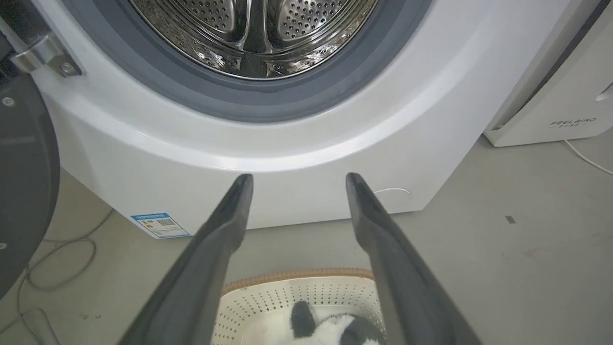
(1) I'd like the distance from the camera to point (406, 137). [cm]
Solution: 33.5 centimetres.
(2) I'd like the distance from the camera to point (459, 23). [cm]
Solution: 23.7 centimetres.
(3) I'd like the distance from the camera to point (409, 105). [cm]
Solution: 31.0 centimetres.
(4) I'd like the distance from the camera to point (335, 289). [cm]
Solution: 38.6 centimetres.
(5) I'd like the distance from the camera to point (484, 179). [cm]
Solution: 61.9 centimetres.
